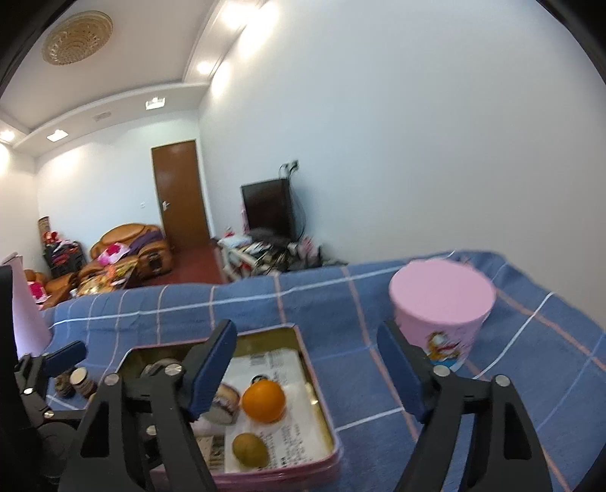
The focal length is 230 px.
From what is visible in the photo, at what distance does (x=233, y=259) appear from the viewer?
7.114 ft

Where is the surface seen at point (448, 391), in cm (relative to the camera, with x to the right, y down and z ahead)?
(5.0, 4.6, 6.0)

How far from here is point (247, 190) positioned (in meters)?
1.907

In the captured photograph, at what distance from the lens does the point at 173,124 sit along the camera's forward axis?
3.298 m

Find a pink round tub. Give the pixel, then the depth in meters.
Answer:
(443,302), 0.165 meters

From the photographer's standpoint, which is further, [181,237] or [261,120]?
[181,237]

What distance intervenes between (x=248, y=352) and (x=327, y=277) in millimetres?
132

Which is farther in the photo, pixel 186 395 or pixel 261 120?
pixel 261 120

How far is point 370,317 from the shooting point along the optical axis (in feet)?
0.866

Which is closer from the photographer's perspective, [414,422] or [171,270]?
[414,422]

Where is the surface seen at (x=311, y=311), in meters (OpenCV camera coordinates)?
(0.007, 0.059, 0.270)

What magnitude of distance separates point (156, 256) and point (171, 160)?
6.432ft

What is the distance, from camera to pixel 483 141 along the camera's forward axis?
0.563 m

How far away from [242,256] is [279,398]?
168.2cm

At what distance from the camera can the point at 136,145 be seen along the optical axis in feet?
9.817

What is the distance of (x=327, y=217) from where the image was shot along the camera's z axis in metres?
1.420

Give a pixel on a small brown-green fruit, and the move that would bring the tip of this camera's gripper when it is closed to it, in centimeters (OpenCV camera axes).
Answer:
(249, 450), offset (-4.0, 9.6, -1.1)

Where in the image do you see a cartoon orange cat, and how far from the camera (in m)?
[441, 346], 0.160 m

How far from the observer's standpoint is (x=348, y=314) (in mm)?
267

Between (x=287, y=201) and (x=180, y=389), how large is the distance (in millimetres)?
1471
